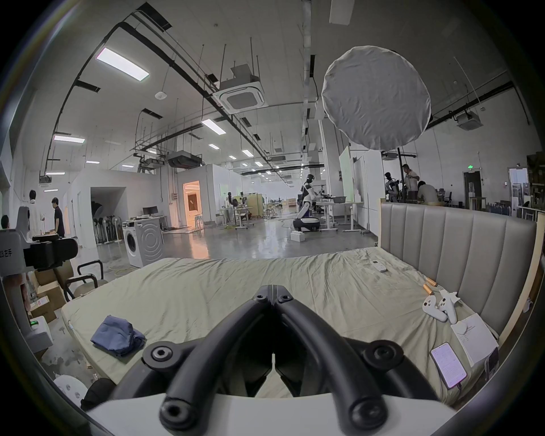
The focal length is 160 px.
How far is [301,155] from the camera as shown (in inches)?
300.73

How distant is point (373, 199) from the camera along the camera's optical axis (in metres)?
2.876

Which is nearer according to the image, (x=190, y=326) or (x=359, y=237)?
(x=190, y=326)

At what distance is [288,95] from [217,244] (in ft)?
19.581

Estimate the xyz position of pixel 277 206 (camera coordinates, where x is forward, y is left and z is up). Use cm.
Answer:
(766.8, -22.7, 54.5)

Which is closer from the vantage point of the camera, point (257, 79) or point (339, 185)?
point (257, 79)

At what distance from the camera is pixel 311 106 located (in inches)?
219.22

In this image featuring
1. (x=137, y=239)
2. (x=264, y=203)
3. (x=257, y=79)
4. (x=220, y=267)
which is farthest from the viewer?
(x=264, y=203)

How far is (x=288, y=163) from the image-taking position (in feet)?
25.383

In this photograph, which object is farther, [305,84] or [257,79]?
[305,84]

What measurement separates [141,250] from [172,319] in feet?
7.899

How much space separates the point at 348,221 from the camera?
481.6 centimetres

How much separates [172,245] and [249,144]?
5.955 meters

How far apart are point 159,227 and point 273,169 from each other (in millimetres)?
6016

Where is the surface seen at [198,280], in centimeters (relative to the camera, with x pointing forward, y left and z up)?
(87.2, 45.3, -38.1)

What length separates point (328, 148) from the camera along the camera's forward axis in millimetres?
5631

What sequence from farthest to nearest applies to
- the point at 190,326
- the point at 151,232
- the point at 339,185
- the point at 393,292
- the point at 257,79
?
the point at 339,185 → the point at 257,79 → the point at 151,232 → the point at 393,292 → the point at 190,326

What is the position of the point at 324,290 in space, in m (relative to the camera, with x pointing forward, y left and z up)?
(0.680, -0.240, -0.338)

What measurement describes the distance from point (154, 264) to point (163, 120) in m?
7.292

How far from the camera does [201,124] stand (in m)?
4.437

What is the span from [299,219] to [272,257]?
6.085 ft

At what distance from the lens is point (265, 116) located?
659.8 centimetres

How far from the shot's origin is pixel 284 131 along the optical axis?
25.172 ft
